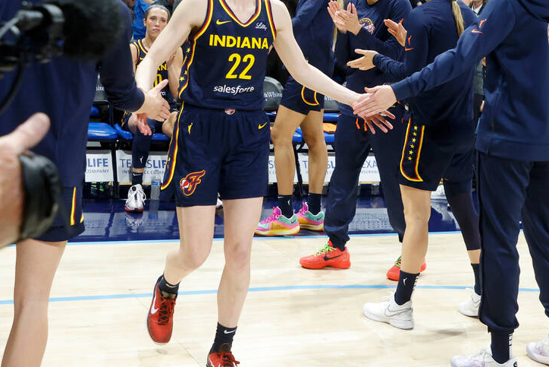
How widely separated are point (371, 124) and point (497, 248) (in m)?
1.18

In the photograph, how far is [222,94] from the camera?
3.63 meters

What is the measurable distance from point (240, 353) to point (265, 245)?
2125 millimetres

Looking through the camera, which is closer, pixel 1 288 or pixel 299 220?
pixel 1 288

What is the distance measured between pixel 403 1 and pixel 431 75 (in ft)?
6.19

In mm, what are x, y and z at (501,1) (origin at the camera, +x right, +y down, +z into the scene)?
(1034, -833, 3649)

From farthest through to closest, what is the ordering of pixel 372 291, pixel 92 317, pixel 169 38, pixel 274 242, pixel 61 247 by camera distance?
pixel 274 242
pixel 372 291
pixel 92 317
pixel 169 38
pixel 61 247

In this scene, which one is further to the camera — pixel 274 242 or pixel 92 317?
pixel 274 242

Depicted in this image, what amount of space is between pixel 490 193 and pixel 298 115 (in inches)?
115

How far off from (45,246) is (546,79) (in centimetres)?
241

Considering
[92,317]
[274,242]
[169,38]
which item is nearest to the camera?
[169,38]

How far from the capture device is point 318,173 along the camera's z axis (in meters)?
6.69

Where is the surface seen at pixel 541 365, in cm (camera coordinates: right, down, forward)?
(138, 94, 429)

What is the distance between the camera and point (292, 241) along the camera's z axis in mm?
6390

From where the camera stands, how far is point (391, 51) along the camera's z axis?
5490 mm

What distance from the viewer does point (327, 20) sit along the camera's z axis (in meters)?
6.37

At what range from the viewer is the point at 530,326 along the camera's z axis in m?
4.84

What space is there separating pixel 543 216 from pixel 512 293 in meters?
0.41

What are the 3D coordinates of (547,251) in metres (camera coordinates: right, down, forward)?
(1.33, 0.33, 3.99)

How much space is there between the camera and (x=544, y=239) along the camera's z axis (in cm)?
397

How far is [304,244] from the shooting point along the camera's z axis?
631 cm

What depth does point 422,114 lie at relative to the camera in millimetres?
4502

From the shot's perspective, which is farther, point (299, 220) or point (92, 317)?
point (299, 220)
